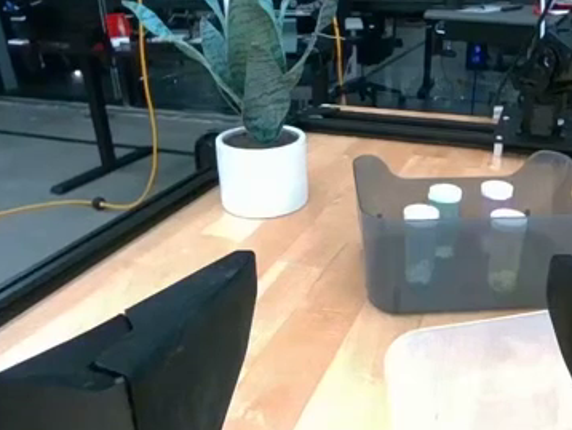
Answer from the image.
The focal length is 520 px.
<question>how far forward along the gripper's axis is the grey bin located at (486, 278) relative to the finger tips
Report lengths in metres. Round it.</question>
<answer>Something like 0.24 m.</answer>
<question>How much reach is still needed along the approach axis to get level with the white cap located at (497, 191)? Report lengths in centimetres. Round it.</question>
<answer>Approx. 33 cm.</answer>
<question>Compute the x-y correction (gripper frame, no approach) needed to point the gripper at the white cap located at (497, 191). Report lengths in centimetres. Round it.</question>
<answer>The in-plane displacement from the gripper axis to the white cap located at (497, 191) amounts to 11 cm right and 10 cm down.</answer>
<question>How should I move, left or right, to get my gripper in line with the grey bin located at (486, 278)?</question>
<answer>Right for the grey bin located at (486, 278).</answer>
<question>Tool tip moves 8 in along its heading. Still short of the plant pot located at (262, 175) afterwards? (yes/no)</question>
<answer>yes</answer>
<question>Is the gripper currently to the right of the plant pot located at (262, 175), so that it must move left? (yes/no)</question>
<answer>yes</answer>
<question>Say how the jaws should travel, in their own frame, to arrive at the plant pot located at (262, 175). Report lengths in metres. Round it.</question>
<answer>Move the gripper 0.11 m left, 0.11 m down and 0.41 m forward.</answer>
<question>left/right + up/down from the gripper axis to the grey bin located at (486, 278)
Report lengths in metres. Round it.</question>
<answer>The in-plane displacement from the gripper axis to the grey bin located at (486, 278) amounts to 0.08 m right and 0.14 m down.</answer>
